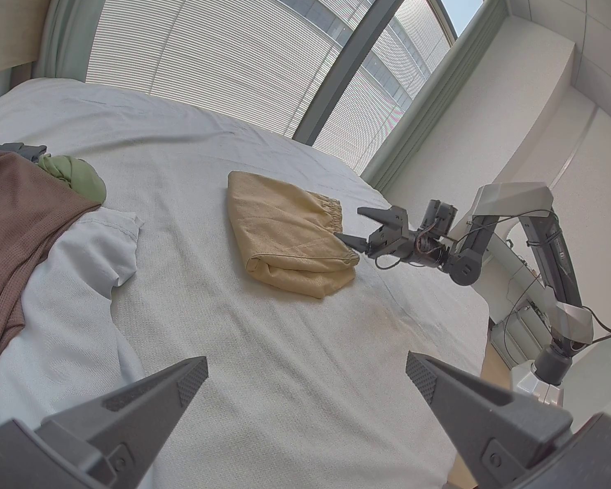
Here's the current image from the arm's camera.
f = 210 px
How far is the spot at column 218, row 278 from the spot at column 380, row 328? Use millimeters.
276
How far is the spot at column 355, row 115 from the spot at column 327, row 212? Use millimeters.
1380
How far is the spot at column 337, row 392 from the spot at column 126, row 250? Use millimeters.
283
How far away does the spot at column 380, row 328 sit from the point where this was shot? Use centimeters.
34.3
